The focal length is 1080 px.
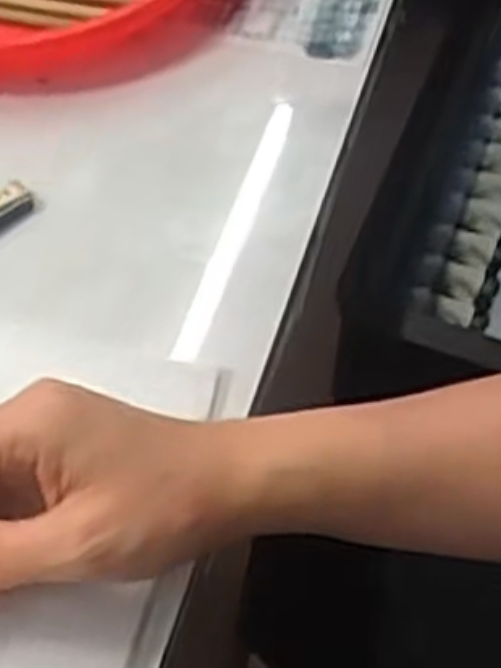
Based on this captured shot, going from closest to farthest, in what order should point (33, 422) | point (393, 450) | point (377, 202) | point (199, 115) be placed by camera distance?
1. point (33, 422)
2. point (393, 450)
3. point (199, 115)
4. point (377, 202)

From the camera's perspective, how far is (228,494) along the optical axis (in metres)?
0.354

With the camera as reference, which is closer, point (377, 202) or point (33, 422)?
point (33, 422)

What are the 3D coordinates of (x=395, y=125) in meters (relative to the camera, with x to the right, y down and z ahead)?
(0.099, -0.143, 0.734)

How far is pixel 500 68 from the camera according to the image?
83.3cm

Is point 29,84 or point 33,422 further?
point 29,84

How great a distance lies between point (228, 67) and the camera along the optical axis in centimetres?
52.5

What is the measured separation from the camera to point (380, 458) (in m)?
0.375

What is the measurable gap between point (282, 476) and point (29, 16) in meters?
0.300

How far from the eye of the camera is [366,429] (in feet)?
1.266

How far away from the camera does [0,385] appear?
42.6cm

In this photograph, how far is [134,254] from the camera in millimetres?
467

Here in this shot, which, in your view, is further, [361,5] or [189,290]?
[361,5]

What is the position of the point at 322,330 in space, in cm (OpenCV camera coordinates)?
(4.3, -0.3, 65.9)

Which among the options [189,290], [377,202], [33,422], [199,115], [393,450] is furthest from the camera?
[377,202]

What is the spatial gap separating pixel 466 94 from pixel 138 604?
1.768 feet

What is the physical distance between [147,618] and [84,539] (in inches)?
1.99

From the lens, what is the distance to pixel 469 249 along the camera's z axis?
736mm

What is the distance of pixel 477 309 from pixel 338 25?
0.240m

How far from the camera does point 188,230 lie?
0.473m

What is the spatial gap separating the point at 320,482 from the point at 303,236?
137mm

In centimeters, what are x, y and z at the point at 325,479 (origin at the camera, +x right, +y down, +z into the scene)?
(2.5, 4.8, 36.7)

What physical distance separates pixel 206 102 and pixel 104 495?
236 mm
